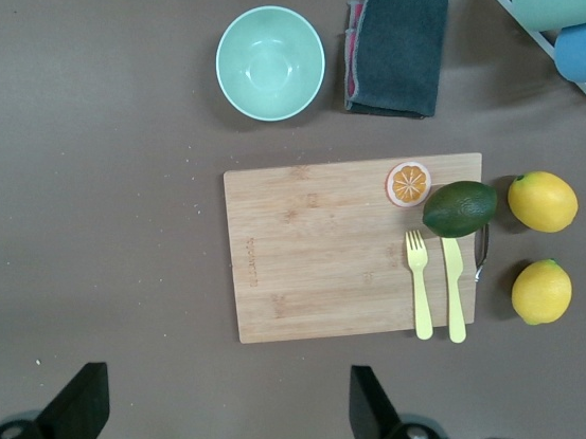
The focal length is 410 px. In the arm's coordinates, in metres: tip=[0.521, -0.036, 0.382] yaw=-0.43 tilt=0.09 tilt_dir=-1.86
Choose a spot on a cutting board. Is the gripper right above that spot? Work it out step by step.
Cutting board: at (319, 263)
Where the gripper would land: (245, 214)
Gap right in the picture ≈ 0.097 m
Gap up in the picture ≈ -0.069 m
Picture right, in the arm's axes = (cos(yaw), sin(yaw)) = (cos(-0.43), sin(-0.43)) = (0.909, -0.417)
Picture up, in the arm's axes = (-sin(yaw), cos(yaw)) = (0.417, 0.909)
Move = gap right * picture right + gap up * picture up = 0.097 * (0.909, -0.417) + (-0.069) * (0.417, 0.909) = (0.059, -0.103) m
New position = tip + move = (0.521, -0.036) + (0.059, -0.103) = (0.580, -0.139) m
Distance to move = sqrt(0.059^2 + (-0.103)^2) = 0.119 m
Lined up (within 0.02 m)? 0.119 >= 0.02, so no
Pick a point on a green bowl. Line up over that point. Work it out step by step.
Green bowl: at (270, 60)
Where the gripper would land: (245, 214)
Gap right in the picture ≈ 0.033 m
Gap up in the picture ≈ 0.187 m
Picture right, in the arm's axes = (cos(yaw), sin(yaw)) = (cos(-0.43), sin(-0.43)) = (0.909, -0.417)
Picture up, in the arm's axes = (-sin(yaw), cos(yaw)) = (0.417, 0.909)
Move = gap right * picture right + gap up * picture up = 0.033 * (0.909, -0.417) + 0.187 * (0.417, 0.909) = (0.108, 0.156) m
New position = tip + move = (0.521, -0.036) + (0.108, 0.156) = (0.629, 0.120) m
Distance to move = sqrt(0.108^2 + 0.156^2) = 0.190 m
Lined up to begin with (within 0.02 m)? 0.190 >= 0.02, so no
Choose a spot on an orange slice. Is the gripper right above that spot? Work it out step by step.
Orange slice: at (409, 181)
Where the gripper would land: (245, 214)
Gap right in the picture ≈ 0.209 m
Gap up in the picture ≈ 0.041 m
Picture right, in the arm's axes = (cos(yaw), sin(yaw)) = (cos(-0.43), sin(-0.43)) = (0.909, -0.417)
Picture up, in the arm's axes = (-sin(yaw), cos(yaw)) = (0.417, 0.909)
Move = gap right * picture right + gap up * picture up = 0.209 * (0.909, -0.417) + 0.041 * (0.417, 0.909) = (0.207, -0.050) m
New position = tip + move = (0.521, -0.036) + (0.207, -0.050) = (0.728, -0.086) m
Distance to move = sqrt(0.207^2 + (-0.050)^2) = 0.213 m
Lined up (within 0.02 m)? 0.213 >= 0.02, so no
